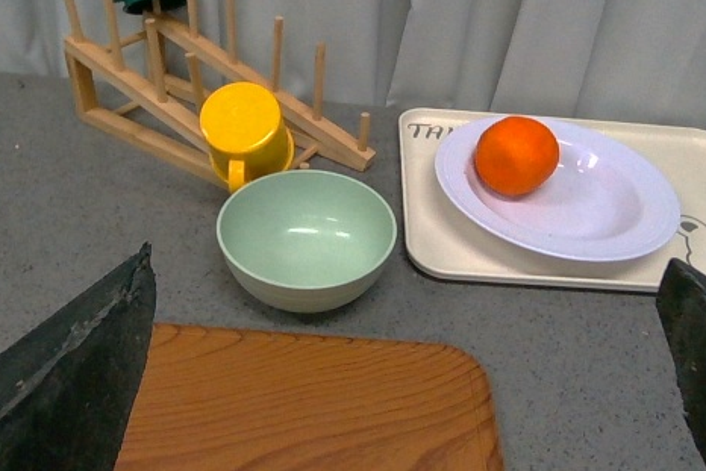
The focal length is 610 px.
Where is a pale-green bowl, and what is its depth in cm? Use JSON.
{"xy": [305, 237], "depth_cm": 52.1}
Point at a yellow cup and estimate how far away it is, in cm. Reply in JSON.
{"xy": [244, 132], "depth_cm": 49.6}
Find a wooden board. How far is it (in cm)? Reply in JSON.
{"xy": [318, 421], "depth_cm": 37.5}
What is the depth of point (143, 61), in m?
0.700
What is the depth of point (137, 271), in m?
0.091
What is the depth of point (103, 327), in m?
0.080
